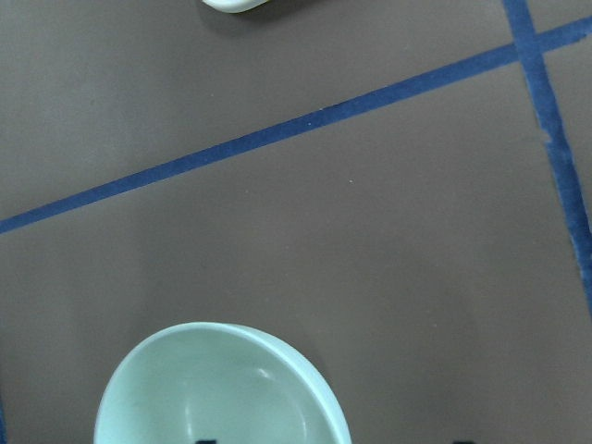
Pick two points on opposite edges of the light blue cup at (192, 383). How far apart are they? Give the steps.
Actual size: about 11.1 cm
Edge pixels: (108, 383), (326, 383)
Size in pixels = 326 - 108 = 218 px
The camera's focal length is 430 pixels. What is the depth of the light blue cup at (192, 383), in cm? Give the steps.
Distance from the camera = focal length * actual size / size in pixels = 430 * 11.1 / 218 = 21.9 cm
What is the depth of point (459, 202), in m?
0.21
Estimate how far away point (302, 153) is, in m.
0.25
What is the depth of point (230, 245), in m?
0.26
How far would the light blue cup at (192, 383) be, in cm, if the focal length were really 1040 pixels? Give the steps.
Distance from the camera = focal length * actual size / size in pixels = 1040 * 11.1 / 218 = 53.0 cm
